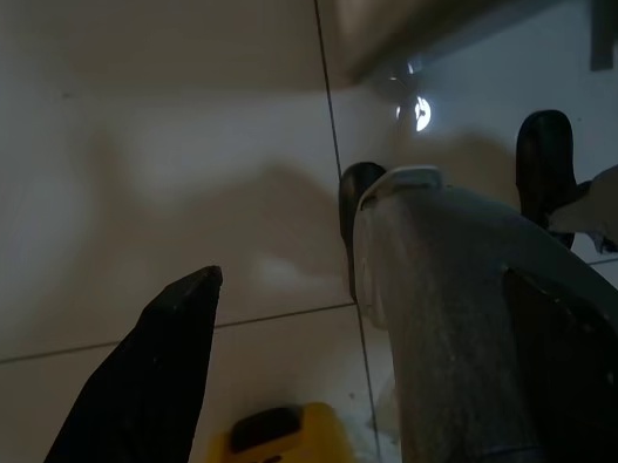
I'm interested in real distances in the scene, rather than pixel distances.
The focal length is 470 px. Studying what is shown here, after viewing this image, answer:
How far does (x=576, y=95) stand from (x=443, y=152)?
0.176 m

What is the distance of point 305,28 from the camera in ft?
1.767

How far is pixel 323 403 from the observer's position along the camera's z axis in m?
0.643

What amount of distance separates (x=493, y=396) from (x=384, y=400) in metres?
0.592

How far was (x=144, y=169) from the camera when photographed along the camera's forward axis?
22.53 inches

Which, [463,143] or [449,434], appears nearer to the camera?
[449,434]

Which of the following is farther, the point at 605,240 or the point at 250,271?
the point at 250,271

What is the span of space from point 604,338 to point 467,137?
53.8 cm

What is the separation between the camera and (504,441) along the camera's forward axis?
0.094 metres

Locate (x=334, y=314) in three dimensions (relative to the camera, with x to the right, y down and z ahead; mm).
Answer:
(34, 111, 622)

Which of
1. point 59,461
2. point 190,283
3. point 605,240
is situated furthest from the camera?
point 605,240

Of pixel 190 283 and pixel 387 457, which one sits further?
pixel 387 457

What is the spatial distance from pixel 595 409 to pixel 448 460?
0.120ft

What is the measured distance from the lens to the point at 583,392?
0.076 m

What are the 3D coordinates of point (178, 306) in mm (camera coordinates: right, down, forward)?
(-24, 14, 89)

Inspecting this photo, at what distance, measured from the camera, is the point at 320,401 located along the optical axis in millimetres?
654

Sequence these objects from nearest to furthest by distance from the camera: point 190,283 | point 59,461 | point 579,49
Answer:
point 59,461
point 190,283
point 579,49

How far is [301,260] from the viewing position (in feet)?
1.984

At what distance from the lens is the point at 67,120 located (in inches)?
21.85

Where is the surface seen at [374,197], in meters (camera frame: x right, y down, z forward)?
(0.045, -0.023, 0.320)

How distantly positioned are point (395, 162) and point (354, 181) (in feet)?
0.192

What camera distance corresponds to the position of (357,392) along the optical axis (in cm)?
65.3

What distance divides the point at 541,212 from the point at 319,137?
0.286 m
